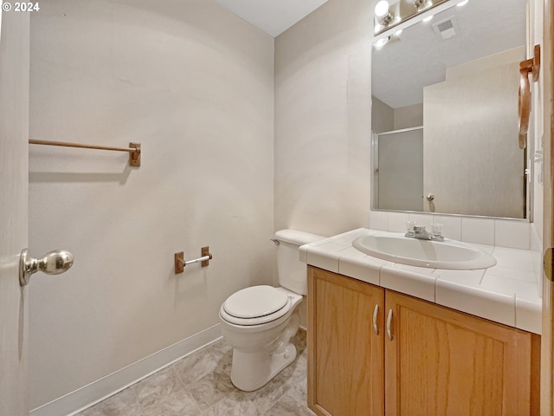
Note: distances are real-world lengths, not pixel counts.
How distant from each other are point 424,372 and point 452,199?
82 cm

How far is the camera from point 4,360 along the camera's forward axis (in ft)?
1.11

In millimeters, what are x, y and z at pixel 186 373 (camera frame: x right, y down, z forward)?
(-540, 990, 1405)

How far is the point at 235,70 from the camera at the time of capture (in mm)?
1765

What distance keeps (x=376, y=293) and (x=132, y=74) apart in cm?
162

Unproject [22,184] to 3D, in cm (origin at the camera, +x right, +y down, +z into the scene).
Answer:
(-54, -5, 50)

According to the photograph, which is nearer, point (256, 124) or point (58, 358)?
point (58, 358)

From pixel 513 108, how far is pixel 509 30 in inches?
13.5

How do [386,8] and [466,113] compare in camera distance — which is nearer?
[466,113]

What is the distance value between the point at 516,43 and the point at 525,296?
1105mm

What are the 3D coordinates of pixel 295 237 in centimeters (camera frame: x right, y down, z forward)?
(13, 21, 163)

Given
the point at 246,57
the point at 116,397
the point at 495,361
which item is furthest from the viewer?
the point at 246,57

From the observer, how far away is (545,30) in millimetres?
351

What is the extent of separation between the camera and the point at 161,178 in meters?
1.42

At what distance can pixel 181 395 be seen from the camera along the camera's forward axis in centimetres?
125

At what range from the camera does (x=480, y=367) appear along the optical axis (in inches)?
25.1

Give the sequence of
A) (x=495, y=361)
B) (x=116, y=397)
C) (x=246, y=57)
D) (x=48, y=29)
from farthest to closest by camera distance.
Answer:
1. (x=246, y=57)
2. (x=116, y=397)
3. (x=48, y=29)
4. (x=495, y=361)

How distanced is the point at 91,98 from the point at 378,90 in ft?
5.17

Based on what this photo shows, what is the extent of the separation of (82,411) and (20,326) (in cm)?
112

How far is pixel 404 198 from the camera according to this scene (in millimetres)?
1344

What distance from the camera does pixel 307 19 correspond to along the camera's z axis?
69.5 inches

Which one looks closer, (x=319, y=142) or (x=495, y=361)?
(x=495, y=361)

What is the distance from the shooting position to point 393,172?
1385mm
